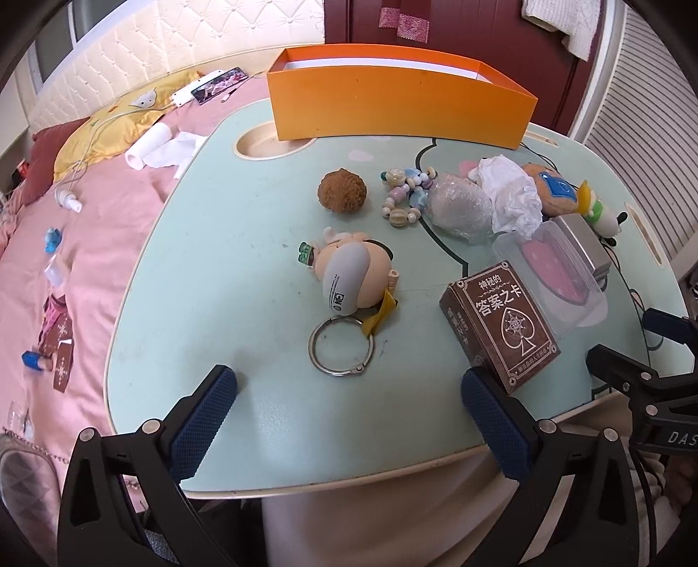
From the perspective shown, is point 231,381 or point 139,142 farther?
point 139,142

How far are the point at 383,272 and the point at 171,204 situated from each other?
176mm

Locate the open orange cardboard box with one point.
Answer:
(392, 105)

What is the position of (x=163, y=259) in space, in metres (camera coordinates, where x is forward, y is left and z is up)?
(0.144, 0.120, 0.021)

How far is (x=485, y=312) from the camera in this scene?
105mm

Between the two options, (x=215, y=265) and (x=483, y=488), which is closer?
(x=483, y=488)

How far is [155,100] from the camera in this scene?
1.432 feet

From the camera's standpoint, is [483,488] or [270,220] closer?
[483,488]

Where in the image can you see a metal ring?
(313, 350)

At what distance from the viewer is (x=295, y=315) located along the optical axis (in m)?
0.126

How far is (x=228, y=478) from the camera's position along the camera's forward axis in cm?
8.7

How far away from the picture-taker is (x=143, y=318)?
0.125 m

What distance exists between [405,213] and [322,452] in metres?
0.129

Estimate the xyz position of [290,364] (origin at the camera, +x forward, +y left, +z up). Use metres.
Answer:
(0.114, 0.025, -0.032)

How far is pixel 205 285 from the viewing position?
0.134m

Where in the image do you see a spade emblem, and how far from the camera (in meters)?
[507,323], 0.102 meters

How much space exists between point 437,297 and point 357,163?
0.119 meters

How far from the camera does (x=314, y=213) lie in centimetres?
15.8

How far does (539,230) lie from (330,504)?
0.207 m

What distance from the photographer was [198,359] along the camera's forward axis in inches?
4.50
